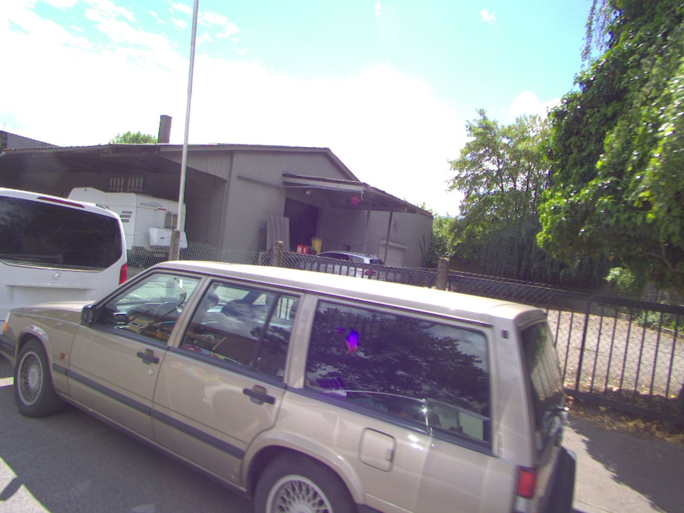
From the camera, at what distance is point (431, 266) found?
119 ft

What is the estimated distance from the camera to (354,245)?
26089 millimetres

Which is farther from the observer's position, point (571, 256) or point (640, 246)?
point (571, 256)

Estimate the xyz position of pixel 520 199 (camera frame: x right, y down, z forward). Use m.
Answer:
(12.87, -4.00, 30.52)

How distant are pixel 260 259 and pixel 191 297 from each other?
15995 mm

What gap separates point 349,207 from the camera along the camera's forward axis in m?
23.1

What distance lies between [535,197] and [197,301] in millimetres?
37120

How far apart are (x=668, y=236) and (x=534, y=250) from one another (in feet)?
83.7

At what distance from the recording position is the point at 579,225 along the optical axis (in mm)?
4937

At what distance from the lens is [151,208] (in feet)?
53.1

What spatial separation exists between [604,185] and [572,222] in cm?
77

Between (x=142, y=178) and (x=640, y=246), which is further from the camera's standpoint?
(x=142, y=178)

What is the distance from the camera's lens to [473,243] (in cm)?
3289

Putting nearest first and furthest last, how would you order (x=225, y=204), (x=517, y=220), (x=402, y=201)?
(x=225, y=204) → (x=402, y=201) → (x=517, y=220)

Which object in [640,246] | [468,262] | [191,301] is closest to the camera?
[191,301]

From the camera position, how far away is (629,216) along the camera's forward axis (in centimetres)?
402

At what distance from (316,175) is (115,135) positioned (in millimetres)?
35134

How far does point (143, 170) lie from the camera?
19.4 metres

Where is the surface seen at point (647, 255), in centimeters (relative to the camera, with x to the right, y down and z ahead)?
(361, -2, 497)

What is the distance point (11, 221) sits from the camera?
450 cm

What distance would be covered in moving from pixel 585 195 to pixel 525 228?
994 inches

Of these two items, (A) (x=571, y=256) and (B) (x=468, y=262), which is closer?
(A) (x=571, y=256)

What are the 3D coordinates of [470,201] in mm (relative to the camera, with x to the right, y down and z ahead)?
(11076, -4559, 36465)
